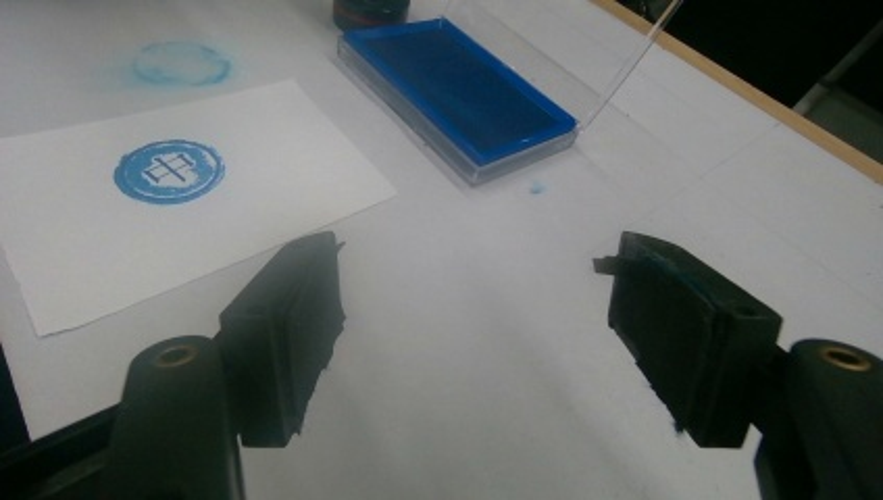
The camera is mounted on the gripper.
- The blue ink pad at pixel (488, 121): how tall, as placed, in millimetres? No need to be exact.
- Its top is 16 millimeters up.
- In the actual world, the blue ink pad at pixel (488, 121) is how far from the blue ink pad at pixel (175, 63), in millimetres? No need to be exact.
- roughly 177 millimeters
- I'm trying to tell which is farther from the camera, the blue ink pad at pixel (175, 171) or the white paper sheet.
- Looks like the blue ink pad.
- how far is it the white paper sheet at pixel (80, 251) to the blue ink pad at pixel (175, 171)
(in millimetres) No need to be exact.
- Best guess: 52 millimeters.
